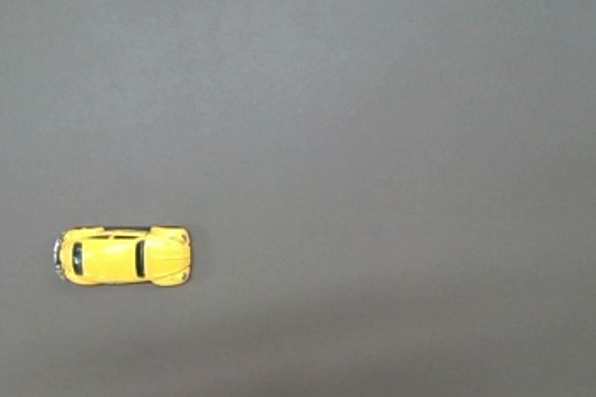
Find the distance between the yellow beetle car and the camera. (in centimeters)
The depth is 51.8 centimetres.
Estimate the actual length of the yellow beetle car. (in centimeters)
Approximately 11.1 centimetres.
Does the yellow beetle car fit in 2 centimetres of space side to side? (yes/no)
No.
